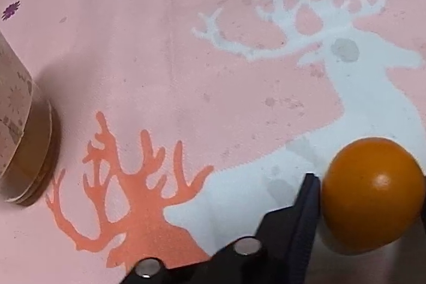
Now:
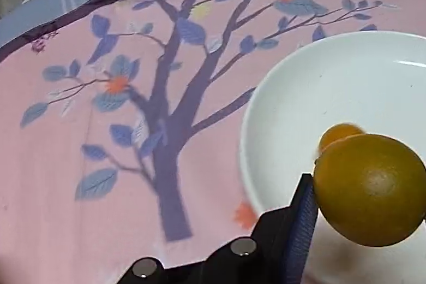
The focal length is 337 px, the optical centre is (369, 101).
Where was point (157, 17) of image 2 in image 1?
out of view
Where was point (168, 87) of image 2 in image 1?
out of view
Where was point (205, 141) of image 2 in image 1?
out of view
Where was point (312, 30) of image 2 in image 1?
out of view
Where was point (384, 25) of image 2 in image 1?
out of view
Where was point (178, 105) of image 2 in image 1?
out of view
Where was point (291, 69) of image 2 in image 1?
out of view
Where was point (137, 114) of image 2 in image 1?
out of view
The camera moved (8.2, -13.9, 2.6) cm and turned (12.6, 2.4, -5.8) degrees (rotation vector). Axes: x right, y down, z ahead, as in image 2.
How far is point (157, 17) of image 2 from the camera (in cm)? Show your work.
Match in image 1: out of view, so can't triangulate
Depth by eye ~ 33.4 cm
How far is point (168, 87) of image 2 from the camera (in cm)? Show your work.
Match in image 1: out of view, so can't triangulate
Depth by eye ~ 27.3 cm
